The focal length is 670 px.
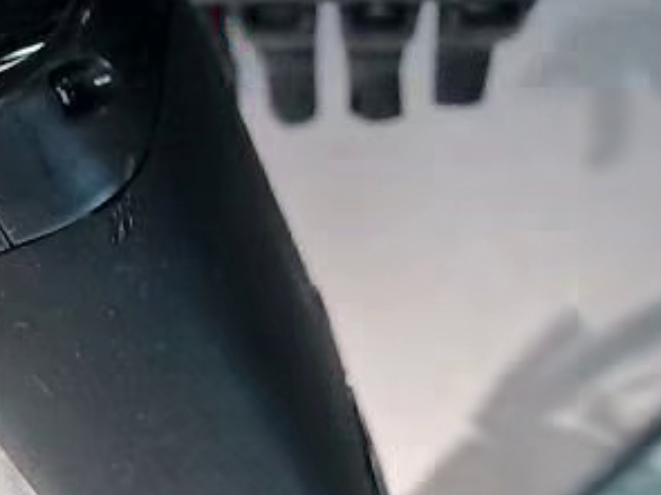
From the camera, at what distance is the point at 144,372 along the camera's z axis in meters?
0.07

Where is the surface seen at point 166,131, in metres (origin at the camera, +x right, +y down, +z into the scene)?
(-0.016, -0.011, 0.063)

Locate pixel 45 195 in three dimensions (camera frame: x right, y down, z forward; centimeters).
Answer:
(-2.5, -0.5, 5.8)

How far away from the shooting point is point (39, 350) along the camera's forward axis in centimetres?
6.7

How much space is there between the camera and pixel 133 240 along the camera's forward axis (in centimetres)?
6.2

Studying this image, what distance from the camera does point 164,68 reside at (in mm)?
63

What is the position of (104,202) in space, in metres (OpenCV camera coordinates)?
(-0.021, -0.004, 0.060)

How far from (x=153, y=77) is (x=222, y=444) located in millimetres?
41

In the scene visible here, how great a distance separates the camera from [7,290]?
6.3cm

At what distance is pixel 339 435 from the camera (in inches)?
3.40

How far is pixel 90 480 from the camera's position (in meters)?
0.08

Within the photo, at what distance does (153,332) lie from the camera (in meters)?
0.07

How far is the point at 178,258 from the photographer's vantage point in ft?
0.21
